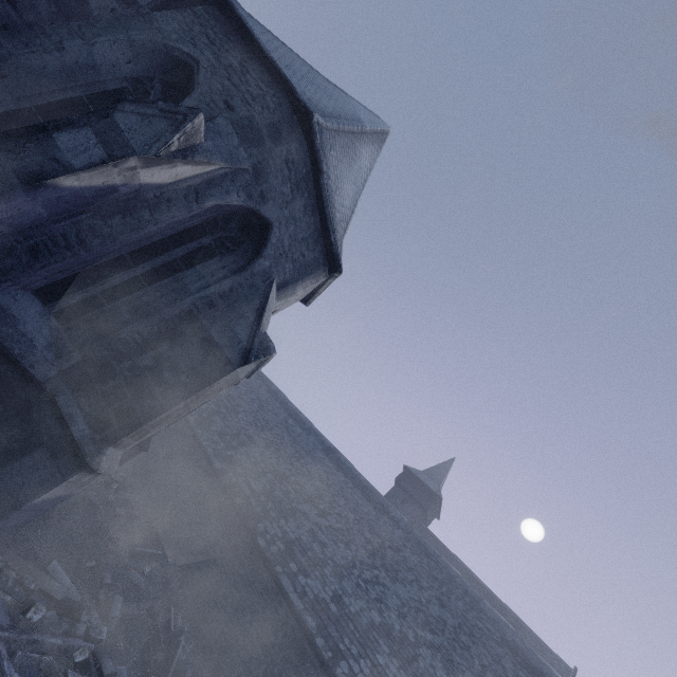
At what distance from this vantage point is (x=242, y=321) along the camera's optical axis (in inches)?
242

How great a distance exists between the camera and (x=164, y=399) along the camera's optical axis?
5312 mm

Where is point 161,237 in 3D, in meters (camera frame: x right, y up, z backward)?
(-2.81, 1.60, -5.36)

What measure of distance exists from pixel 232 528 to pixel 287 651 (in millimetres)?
4401

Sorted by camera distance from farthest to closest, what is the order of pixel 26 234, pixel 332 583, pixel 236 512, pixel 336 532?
pixel 336 532, pixel 236 512, pixel 332 583, pixel 26 234

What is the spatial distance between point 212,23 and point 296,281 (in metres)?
4.36

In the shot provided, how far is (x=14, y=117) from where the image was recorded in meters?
4.55

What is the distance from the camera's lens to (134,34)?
16.3 feet

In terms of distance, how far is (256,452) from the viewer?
58.1 feet

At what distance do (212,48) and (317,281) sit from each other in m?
4.22

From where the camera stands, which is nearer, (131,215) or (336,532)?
(131,215)

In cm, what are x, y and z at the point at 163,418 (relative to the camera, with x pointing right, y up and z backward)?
(-275, -125, -532)

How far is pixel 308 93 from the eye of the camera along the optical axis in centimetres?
629

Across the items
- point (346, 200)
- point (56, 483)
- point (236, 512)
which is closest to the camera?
point (56, 483)

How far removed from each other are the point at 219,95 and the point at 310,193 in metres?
1.95

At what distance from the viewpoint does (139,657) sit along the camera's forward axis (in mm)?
7398

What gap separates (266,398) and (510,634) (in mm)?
18234

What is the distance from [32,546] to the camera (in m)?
5.89

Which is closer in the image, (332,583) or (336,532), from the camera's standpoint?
(332,583)

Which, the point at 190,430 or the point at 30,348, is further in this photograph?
the point at 190,430

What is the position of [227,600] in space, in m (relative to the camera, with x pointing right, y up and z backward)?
(-3.69, -8.73, -11.29)

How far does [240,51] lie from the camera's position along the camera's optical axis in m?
5.44

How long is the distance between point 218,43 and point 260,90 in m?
1.03
